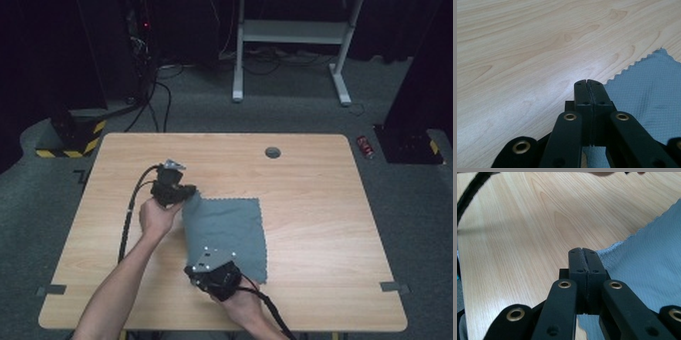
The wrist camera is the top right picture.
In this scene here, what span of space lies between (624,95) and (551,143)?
14.7cm

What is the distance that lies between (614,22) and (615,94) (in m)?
0.129

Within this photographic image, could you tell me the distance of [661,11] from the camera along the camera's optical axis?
0.273 metres

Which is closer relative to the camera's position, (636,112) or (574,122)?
(574,122)

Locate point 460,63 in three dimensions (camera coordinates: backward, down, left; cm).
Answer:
(-17.6, -2.4, 12.5)

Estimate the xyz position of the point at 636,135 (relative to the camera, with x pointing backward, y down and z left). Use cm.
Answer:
(-6.0, 2.1, -2.7)

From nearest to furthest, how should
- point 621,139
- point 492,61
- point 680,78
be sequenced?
point 621,139
point 492,61
point 680,78

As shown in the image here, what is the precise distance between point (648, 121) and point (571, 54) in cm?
12.3

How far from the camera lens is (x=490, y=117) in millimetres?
153

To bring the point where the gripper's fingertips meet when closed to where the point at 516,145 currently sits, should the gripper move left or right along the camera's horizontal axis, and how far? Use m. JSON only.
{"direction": "left", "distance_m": 0.033}

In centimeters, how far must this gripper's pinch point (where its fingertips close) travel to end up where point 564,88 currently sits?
6.7

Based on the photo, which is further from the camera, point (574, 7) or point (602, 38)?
point (574, 7)

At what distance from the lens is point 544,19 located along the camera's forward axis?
0.739 feet

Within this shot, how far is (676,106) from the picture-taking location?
0.606ft

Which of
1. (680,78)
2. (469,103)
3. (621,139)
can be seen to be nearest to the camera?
(621,139)

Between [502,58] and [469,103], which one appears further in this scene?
[502,58]

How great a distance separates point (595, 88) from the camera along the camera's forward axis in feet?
0.335

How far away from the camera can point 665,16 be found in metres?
0.267

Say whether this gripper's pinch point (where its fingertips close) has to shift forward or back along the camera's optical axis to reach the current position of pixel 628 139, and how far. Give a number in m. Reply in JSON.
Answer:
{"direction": "back", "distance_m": 0.055}

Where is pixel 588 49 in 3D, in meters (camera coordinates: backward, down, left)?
(-0.210, -0.048, -0.028)

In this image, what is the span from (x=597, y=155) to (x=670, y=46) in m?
0.206

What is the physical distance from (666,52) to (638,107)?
0.364 ft

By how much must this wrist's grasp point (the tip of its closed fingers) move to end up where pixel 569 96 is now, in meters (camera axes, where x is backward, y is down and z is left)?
(-0.061, 0.006, 0.011)

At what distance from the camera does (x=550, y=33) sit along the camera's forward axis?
0.703 ft

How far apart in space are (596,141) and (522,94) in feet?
0.360

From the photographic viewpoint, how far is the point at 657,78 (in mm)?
201

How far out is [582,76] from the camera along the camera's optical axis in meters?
0.188
